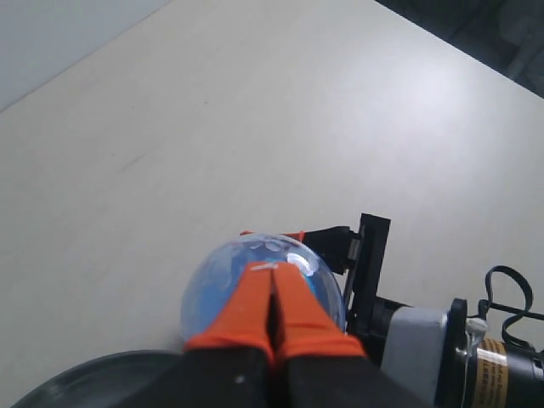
Not the pixel distance, the real one: how far is pixel (46, 66) from pixel (517, 226)? I need it in centimetres.
=> ~56.1 centimetres.
How far does pixel (46, 66) lie from the point of view of this shot? I need it in centimetres.
=> ~47.1 centimetres.
How far is pixel (333, 38) from me, looking through this camera? I need it in centimetres.
=> ~58.2 centimetres.
Quick one: depth of pixel (126, 108)? I need it in centimetres.
=> ~47.8 centimetres.
Range to pixel (25, 344)? I need it in centimetres.
=> ~34.9 centimetres.
between pixel (311, 365) and pixel (517, 226) which is further from camera
=> Pixel (517, 226).
From this vantage point, how far off is pixel (85, 298)? I need it in centimetres.
=> ~37.5 centimetres.
What is the Euclidean distance between pixel (85, 298) and pixel (333, 38)? I need it in centimetres.
=> ~44.6 centimetres.
